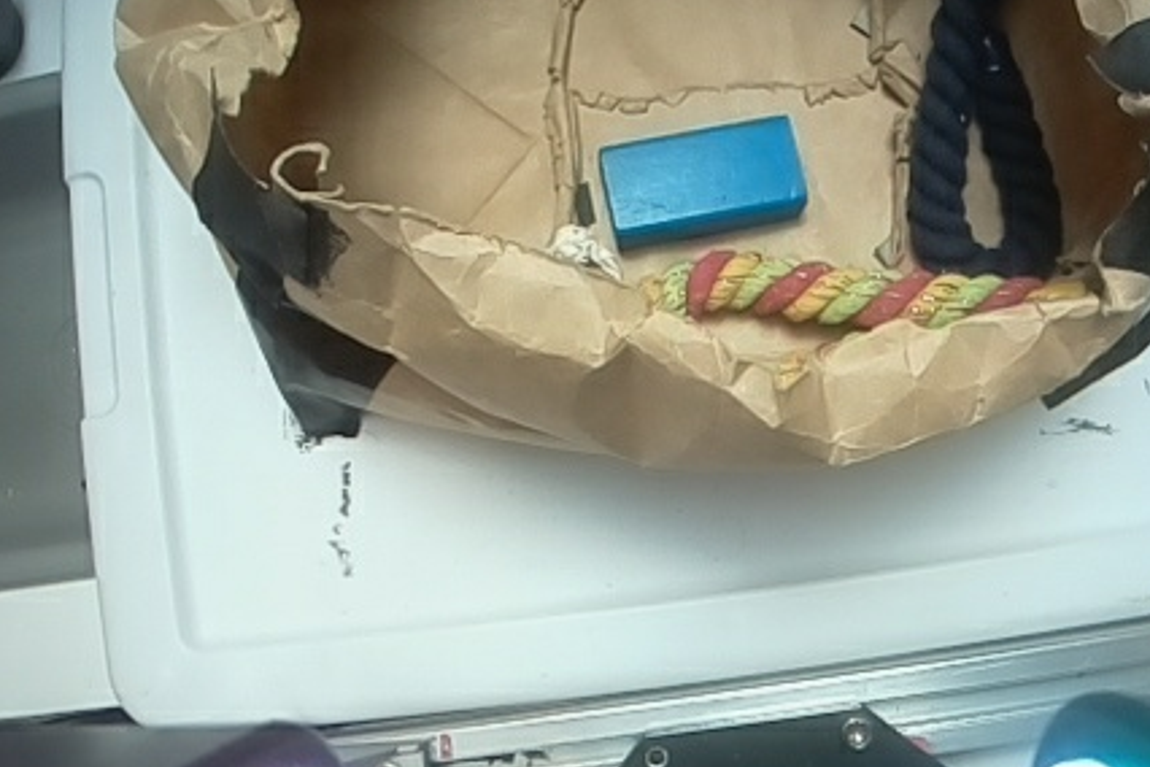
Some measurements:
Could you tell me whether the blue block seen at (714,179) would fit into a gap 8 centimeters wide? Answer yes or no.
yes
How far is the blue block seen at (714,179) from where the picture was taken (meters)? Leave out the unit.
0.277
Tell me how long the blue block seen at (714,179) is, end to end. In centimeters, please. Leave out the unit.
6.1
